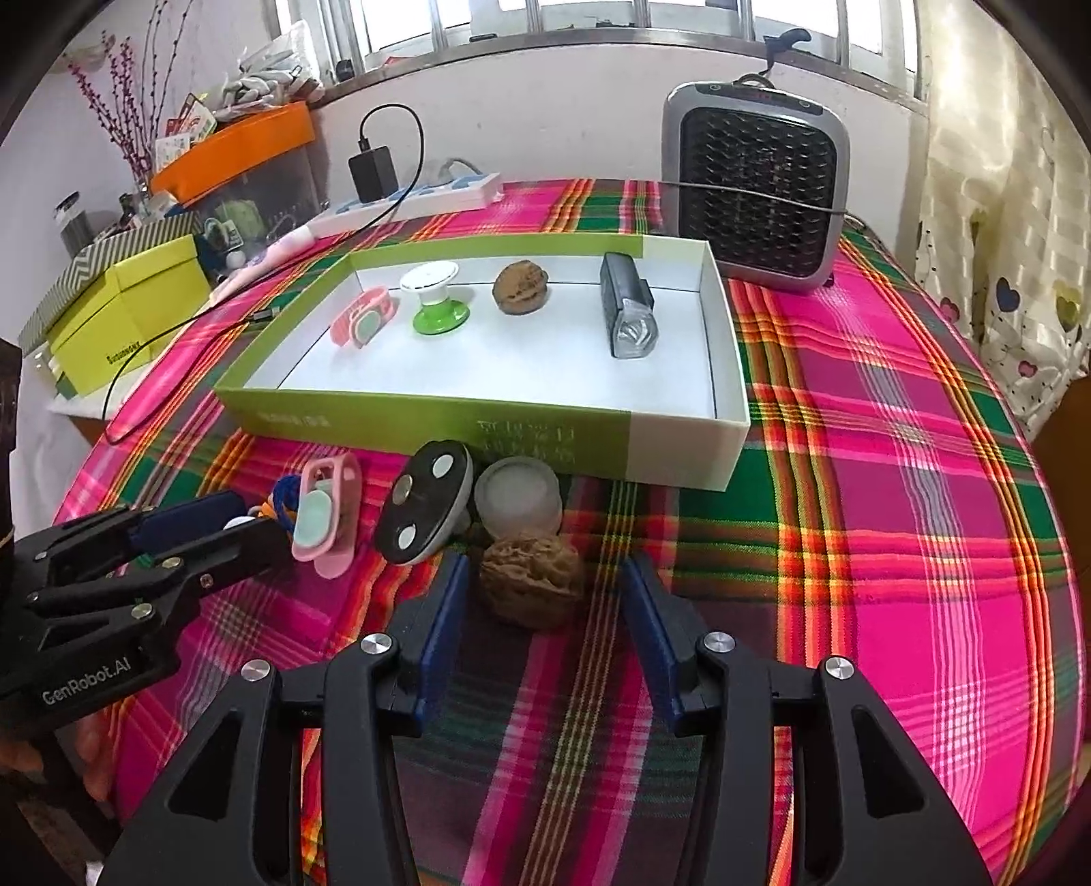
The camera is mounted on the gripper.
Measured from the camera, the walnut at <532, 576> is 0.110 m away.
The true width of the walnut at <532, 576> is 0.028 m.
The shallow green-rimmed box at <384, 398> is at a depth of 0.139 m.
